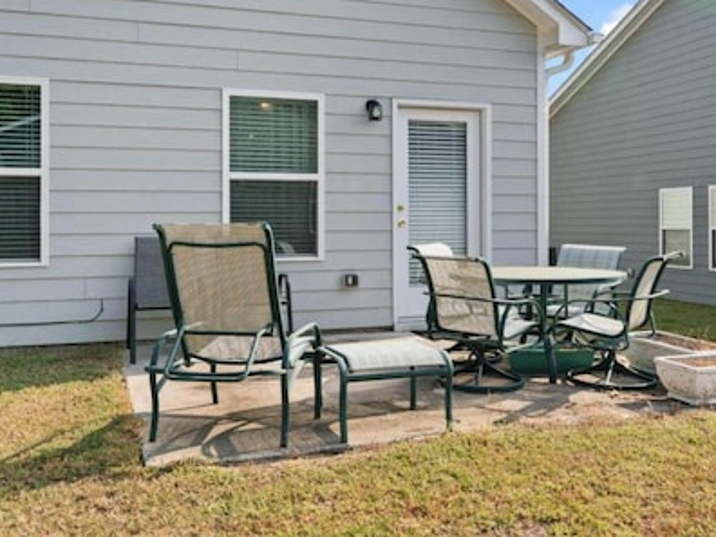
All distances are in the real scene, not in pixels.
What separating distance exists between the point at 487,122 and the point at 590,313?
233 centimetres

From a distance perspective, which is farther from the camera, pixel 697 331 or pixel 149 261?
pixel 697 331

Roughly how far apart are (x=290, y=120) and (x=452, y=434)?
12.4ft

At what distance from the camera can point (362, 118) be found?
6.53 meters

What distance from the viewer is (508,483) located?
288 centimetres

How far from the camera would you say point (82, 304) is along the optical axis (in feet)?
19.7

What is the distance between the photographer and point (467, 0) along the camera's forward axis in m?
6.76

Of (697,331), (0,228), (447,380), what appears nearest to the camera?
(447,380)

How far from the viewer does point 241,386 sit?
15.6ft

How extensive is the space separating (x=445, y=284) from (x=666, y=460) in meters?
1.88

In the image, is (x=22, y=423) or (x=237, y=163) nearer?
(x=22, y=423)

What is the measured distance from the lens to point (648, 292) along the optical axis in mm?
4626

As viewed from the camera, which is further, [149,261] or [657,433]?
[149,261]

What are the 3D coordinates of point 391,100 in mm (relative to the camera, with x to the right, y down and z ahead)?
(314, -1569, 6602)

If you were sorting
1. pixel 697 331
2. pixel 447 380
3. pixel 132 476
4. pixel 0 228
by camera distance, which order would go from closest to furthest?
pixel 132 476 < pixel 447 380 < pixel 0 228 < pixel 697 331

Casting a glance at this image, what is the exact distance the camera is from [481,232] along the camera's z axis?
6.92 meters

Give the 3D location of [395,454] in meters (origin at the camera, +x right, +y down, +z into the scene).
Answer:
(0.17, 0.83, 3.25)

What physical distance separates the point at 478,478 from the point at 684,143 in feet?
30.5

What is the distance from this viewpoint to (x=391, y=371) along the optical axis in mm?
3614

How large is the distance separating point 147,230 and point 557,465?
414 centimetres

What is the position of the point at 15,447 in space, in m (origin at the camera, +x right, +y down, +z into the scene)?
(-1.59, 0.83, 3.45)

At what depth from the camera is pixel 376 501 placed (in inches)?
108

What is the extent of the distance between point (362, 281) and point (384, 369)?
9.89ft
